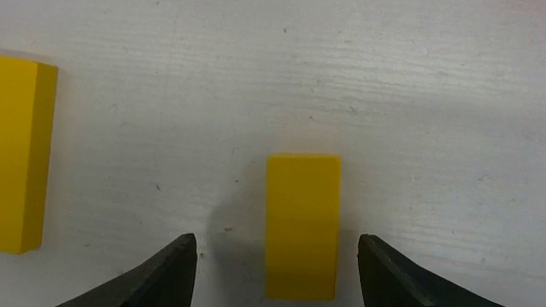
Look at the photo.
If the gripper slid straight sideways into the long yellow wooden bar seen at (8,163), which side of the long yellow wooden bar seen at (8,163), as the camera sees it, would take the hit, left or right?
(a) left (b) right

(b) right

If this photo were flipped vertically, which side of the long yellow wooden bar seen at (8,163) would the short yellow wooden block seen at (301,224) appear on, right or left?
(a) right (b) left

(a) right

